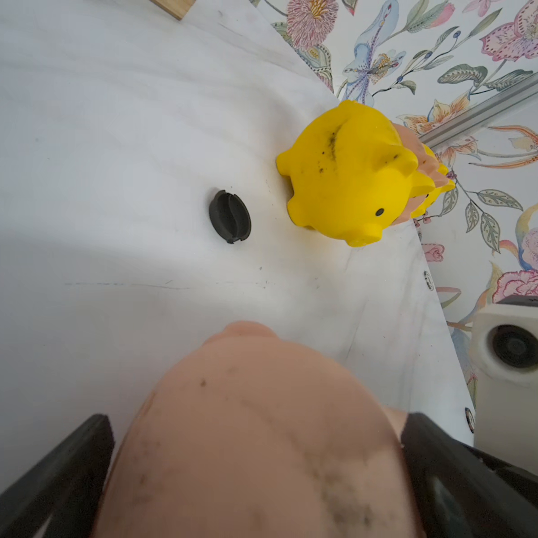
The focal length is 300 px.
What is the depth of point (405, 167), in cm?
22.2
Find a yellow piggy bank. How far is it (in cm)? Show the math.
Position in the image: (353, 172)
Endpoints: (309, 125), (393, 222)
Span in the image = √((393 - 309)² + (222 - 125)²) = 128 px
Actual span ≈ 10.5 cm
Distance = focal length × actual span / span in the image = 300 × 10.5 / 128 = 24.6 cm
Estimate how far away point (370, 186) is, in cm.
22.8
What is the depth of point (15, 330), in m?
0.108
